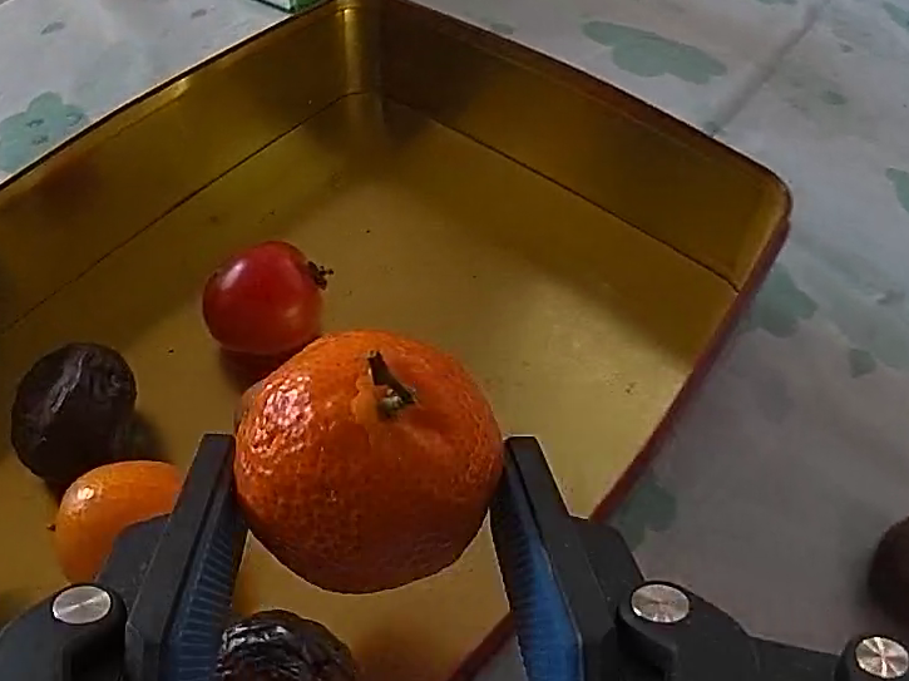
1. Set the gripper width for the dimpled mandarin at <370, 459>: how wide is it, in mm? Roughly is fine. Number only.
38
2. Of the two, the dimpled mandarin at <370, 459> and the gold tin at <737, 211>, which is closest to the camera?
dimpled mandarin
